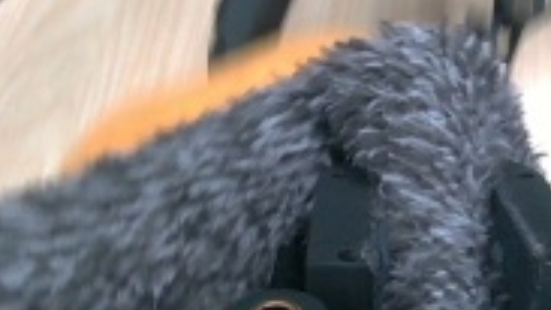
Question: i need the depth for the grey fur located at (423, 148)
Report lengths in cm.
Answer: 9.1 centimeters

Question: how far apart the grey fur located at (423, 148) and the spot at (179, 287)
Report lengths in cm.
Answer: 3.9 centimeters

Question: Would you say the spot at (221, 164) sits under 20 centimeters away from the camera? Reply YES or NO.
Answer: YES

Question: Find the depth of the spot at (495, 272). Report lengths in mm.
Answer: 83 millimeters

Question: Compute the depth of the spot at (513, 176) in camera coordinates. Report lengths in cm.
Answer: 9.1 centimeters

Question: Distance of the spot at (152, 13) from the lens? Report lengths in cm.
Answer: 30.0 centimeters

